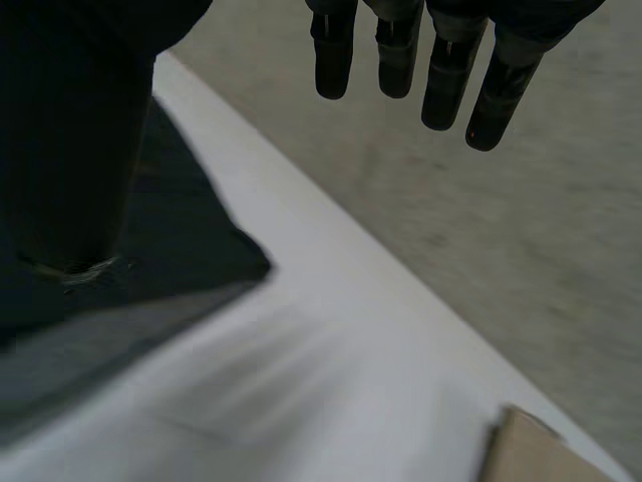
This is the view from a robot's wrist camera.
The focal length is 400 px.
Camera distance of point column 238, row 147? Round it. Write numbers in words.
sixty-seven centimetres

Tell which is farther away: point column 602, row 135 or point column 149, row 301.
point column 602, row 135

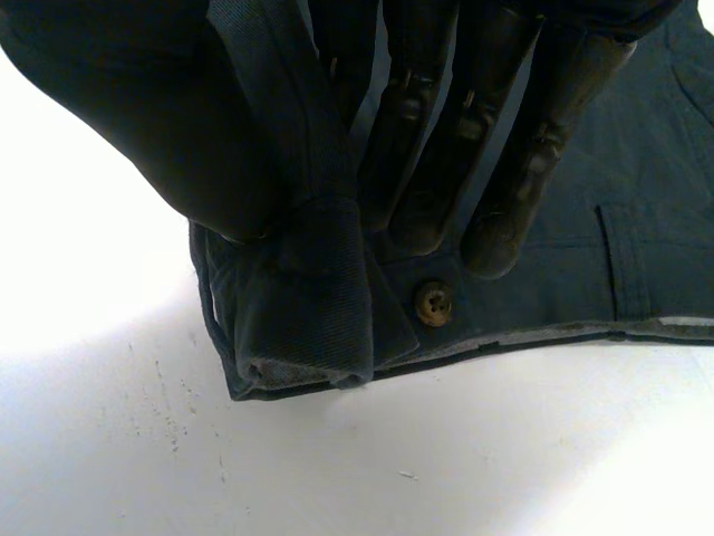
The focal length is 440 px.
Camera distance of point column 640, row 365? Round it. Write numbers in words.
twenty-one centimetres

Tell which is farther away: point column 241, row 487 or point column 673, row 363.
point column 673, row 363

